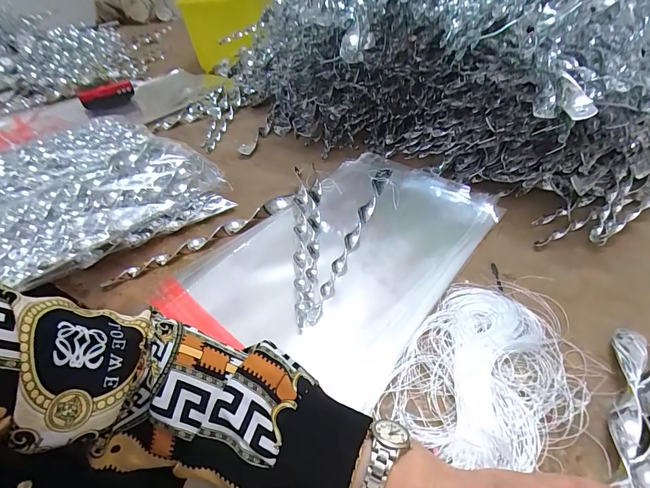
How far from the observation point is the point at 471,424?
0.29m

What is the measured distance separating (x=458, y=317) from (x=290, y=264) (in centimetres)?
19.3

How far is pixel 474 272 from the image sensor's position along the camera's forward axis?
43.2 cm

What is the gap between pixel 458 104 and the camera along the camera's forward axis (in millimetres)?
573

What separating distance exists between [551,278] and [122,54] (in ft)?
3.94

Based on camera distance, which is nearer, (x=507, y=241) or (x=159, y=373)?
(x=159, y=373)

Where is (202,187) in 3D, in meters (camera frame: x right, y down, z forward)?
(-0.180, -0.083, 0.544)

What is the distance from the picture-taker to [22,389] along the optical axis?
0.21m

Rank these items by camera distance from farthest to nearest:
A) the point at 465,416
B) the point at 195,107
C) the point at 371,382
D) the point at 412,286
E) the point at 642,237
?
the point at 195,107 → the point at 642,237 → the point at 412,286 → the point at 371,382 → the point at 465,416

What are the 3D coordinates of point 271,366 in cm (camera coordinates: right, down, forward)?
(-3.9, 8.9, 27.0)

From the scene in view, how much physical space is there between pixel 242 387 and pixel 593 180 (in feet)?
1.53

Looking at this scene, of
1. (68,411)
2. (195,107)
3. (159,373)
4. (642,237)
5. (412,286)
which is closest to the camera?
(68,411)

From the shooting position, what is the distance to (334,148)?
69.2 cm

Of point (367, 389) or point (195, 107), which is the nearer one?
point (367, 389)

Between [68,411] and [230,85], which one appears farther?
[230,85]

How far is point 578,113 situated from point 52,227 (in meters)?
0.59

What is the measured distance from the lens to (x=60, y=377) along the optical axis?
0.22 metres

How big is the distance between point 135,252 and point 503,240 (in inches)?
18.85

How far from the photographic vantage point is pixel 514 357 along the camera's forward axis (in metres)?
0.34

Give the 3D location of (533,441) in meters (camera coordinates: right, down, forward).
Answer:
(0.161, 0.153, 0.288)

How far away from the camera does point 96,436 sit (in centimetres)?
23.3

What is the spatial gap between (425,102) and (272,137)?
0.985 ft

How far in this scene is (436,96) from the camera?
23.60 inches
